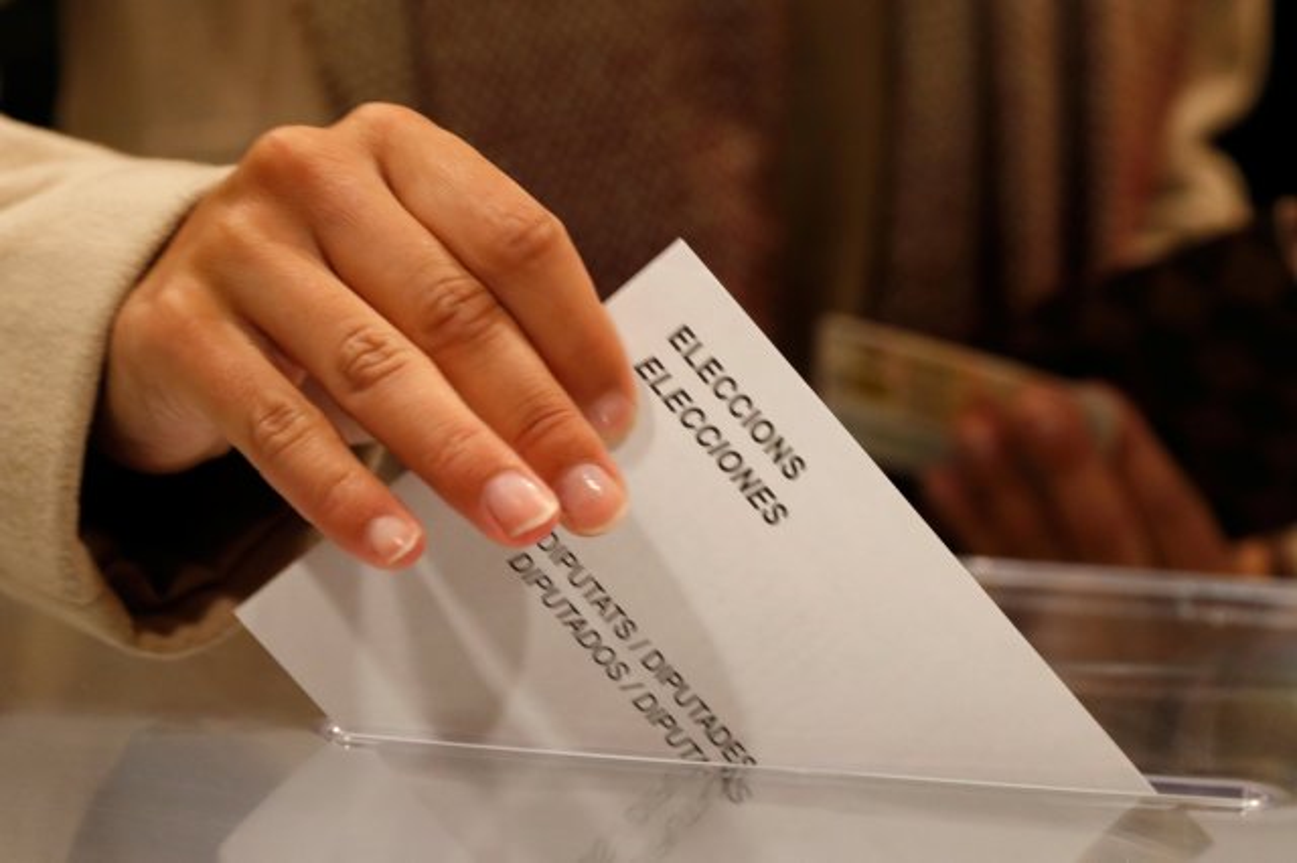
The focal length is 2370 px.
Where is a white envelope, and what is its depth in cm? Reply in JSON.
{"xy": [702, 600], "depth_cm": 46.4}
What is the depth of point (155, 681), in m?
0.513
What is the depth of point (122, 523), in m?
0.515
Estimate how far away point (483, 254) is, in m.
0.466
